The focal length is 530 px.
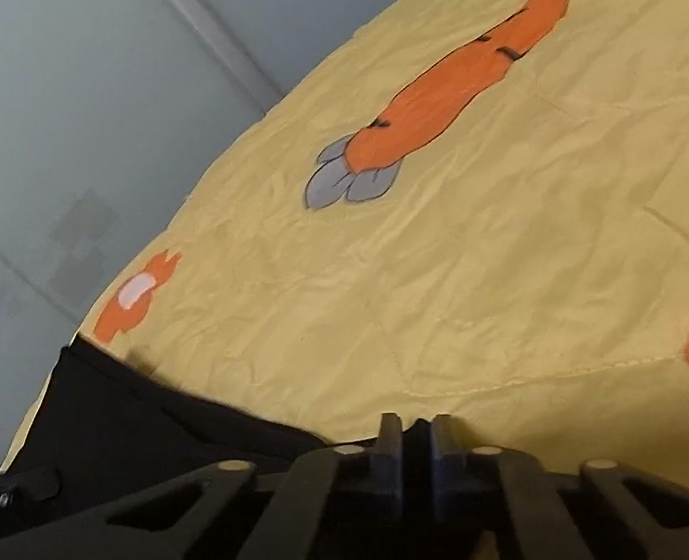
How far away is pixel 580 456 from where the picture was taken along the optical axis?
5.27 inches

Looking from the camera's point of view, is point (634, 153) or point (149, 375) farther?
point (149, 375)

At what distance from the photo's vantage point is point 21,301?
2.184 feet

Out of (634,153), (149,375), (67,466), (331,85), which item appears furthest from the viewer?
(331,85)

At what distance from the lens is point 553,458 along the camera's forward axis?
0.456ft

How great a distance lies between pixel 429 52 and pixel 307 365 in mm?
288

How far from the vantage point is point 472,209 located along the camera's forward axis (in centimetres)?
23.5

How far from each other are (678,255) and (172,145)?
0.738 m

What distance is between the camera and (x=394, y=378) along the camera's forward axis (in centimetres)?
20.0

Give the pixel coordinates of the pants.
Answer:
[147,423]

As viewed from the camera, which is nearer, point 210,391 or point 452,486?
point 452,486

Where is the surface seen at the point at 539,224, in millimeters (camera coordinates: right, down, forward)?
(79, -23, 203)

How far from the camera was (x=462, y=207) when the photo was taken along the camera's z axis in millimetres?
241

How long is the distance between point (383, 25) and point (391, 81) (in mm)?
198

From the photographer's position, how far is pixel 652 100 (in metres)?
0.205

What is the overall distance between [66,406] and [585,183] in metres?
0.330

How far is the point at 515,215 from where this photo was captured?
215 mm

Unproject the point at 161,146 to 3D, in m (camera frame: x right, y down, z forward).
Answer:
(-0.281, -0.200, 0.745)
